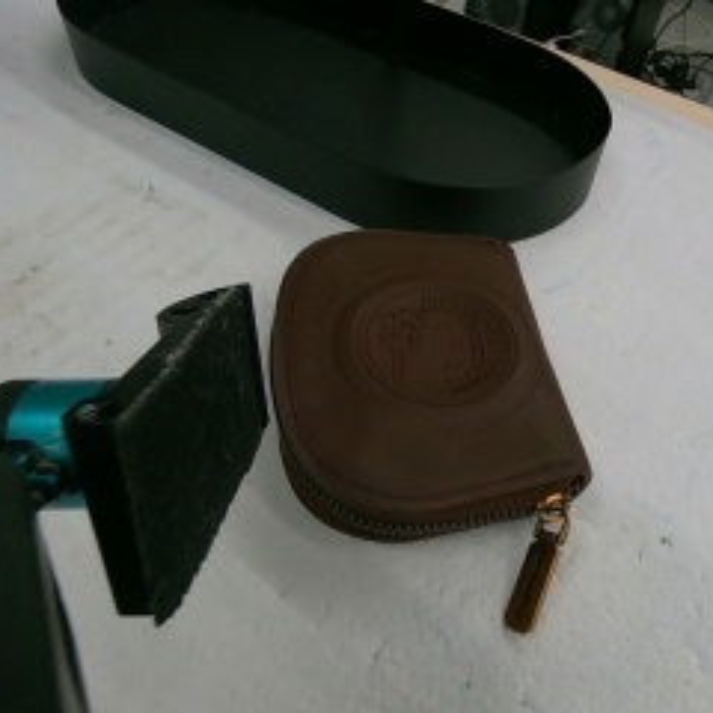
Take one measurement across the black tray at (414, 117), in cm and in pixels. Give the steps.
Real span ≈ 23.9 cm
Edge pixels: (108, 94), (606, 128)
Span in the image = √((606 − 108)² + (128 − 94)²) = 499 px
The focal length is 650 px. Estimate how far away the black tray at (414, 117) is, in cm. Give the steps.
Distance from the camera = focal length × real span / span in the image = 650 × 23.9 / 499 = 31.1 cm
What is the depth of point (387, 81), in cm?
35.8
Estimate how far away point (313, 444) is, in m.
0.167
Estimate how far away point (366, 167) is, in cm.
24.8
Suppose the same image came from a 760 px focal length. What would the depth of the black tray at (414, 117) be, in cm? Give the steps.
Distance from the camera = focal length × real span / span in the image = 760 × 23.9 / 499 = 36.4 cm
